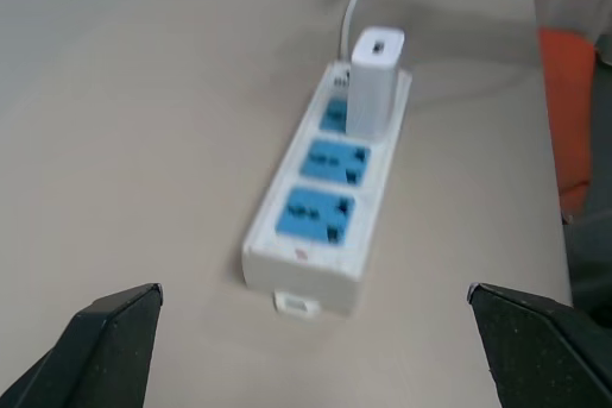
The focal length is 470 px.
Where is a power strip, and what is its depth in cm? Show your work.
Position in the image: (310, 233)
Edges: (276, 173), (380, 201)
Size in the image = √((380 − 276)² + (201 − 173)²) = 108 px
Actual size ≈ 5.5 cm
Distance = focal length × actual size / size in the image = 470 × 5.5 / 108 = 23.9 cm
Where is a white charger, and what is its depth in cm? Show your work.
Position in the image: (377, 55)
Edges: (363, 138), (381, 27)
Size in the image = √((381 − 363)² + (138 − 27)²) = 112 px
Actual size ≈ 5.8 cm
Distance = focal length × actual size / size in the image = 470 × 5.8 / 112 = 24.3 cm
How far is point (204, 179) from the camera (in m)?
0.287
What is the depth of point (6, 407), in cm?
6.2
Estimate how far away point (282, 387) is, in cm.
20.6
